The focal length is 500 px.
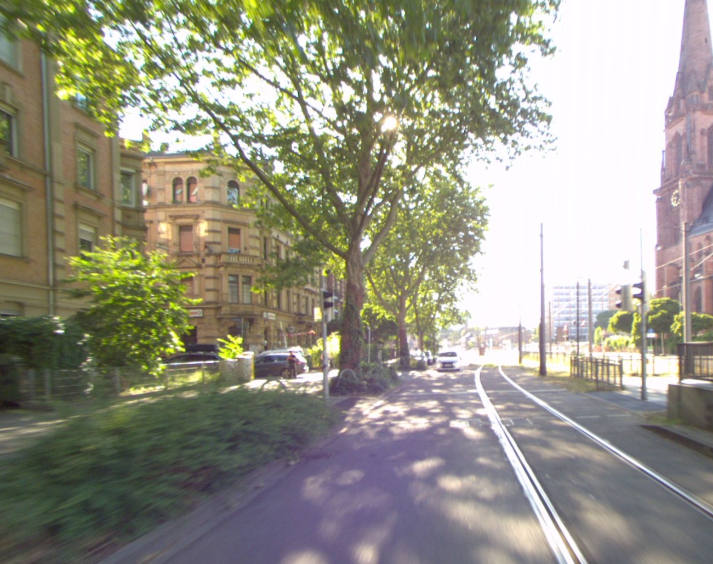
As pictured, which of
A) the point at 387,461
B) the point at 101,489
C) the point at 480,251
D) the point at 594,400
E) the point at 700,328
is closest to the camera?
the point at 101,489

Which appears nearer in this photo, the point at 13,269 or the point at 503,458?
the point at 503,458

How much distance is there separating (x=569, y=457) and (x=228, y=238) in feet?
120

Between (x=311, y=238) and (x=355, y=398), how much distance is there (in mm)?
6928

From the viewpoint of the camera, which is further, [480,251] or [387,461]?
[480,251]

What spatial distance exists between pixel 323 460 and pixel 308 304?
4884cm

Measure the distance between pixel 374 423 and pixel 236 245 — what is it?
32.6m

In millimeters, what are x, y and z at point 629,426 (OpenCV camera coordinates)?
(6454, 3322, 10455)

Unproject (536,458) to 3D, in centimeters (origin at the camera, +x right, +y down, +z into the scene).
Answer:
(312, 300, 785)

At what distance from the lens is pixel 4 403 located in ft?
45.9

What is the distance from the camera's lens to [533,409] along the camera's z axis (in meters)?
14.5

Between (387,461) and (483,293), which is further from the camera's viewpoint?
(483,293)

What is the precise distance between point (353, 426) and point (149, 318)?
9.07m

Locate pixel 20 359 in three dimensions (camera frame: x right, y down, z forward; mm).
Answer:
(-8316, 2103, 14352)

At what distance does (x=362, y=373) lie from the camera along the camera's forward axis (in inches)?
754

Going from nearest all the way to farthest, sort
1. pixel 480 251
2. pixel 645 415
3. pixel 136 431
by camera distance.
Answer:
1. pixel 136 431
2. pixel 645 415
3. pixel 480 251

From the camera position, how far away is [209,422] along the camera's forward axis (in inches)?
245

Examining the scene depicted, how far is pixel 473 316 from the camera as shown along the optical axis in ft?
188

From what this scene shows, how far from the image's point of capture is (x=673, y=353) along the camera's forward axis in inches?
2389

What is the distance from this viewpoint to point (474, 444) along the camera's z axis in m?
9.40

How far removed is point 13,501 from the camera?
13.9 ft

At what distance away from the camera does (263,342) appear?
42331 millimetres

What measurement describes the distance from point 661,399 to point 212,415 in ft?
51.5
